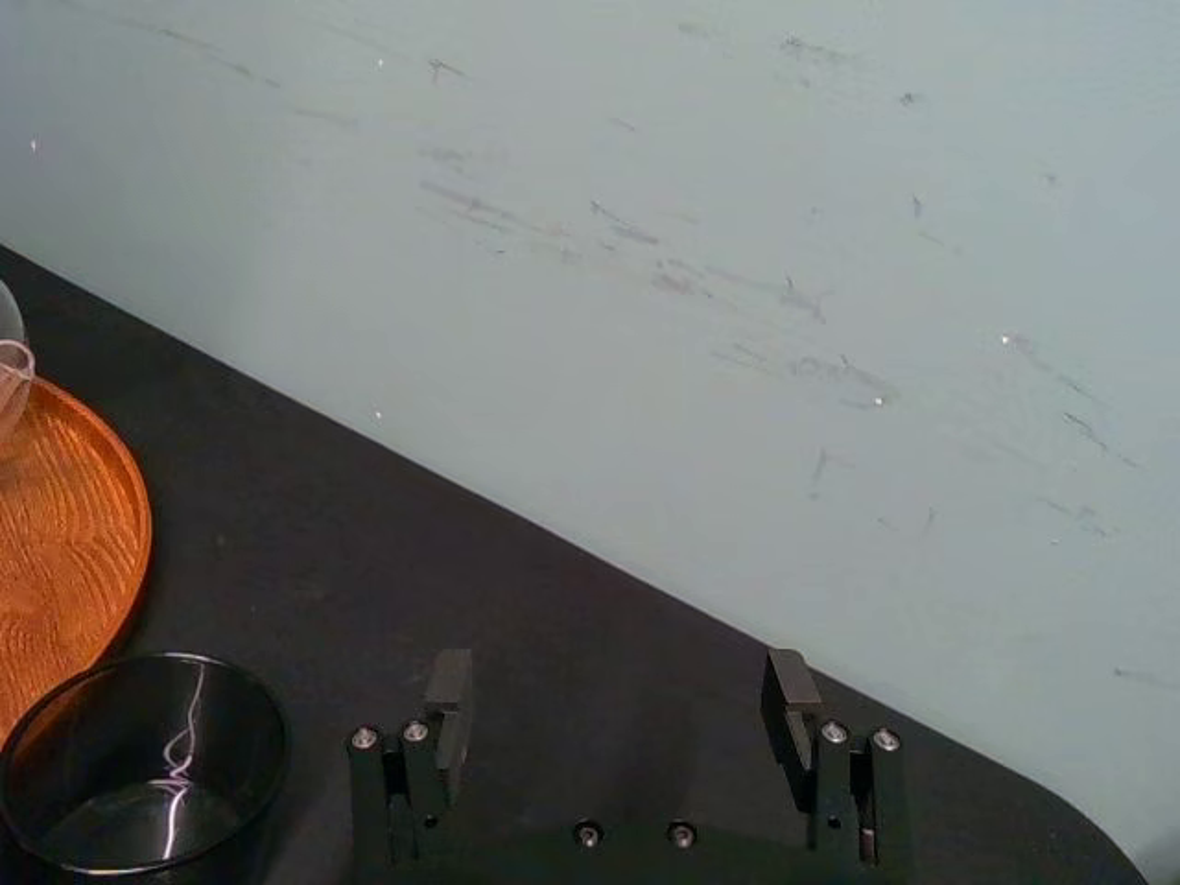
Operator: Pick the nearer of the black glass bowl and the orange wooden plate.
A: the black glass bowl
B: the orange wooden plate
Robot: A
